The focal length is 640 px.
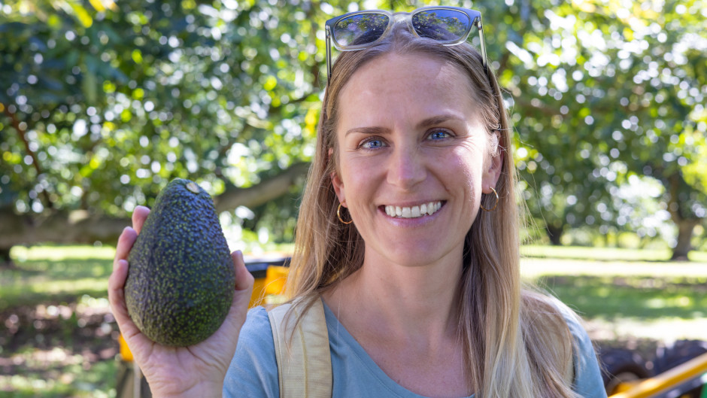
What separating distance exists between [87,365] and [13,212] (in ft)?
5.72

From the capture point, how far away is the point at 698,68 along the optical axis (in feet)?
17.5

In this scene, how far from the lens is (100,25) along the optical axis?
14.0 feet

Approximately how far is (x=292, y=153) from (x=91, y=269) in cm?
1169

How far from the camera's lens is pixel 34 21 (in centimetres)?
437

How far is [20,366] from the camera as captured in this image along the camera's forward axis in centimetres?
648

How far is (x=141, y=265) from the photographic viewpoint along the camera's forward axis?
4.05 feet

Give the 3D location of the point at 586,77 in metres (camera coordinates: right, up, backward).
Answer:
(2.20, 1.14, -5.99)

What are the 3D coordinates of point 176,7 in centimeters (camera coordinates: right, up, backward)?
(-141, 152, -505)

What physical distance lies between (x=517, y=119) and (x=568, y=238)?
46985 millimetres

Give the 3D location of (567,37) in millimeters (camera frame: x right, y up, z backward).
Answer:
(1976, 1493, -5867)

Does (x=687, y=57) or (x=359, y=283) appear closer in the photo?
(x=359, y=283)

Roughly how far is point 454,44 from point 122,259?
1064 millimetres

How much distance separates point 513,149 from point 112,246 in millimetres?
5586

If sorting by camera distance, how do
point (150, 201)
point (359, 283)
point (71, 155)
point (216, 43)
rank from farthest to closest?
point (71, 155)
point (150, 201)
point (216, 43)
point (359, 283)

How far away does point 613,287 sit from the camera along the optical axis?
15078 mm

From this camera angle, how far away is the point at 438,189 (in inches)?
63.9

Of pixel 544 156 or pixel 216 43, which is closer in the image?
pixel 216 43

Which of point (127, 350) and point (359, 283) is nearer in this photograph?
point (359, 283)

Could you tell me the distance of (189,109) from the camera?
587 centimetres

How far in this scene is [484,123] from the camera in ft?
6.05

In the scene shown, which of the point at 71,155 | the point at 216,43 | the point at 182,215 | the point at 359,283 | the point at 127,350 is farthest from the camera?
the point at 71,155

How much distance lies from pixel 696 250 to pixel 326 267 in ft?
154
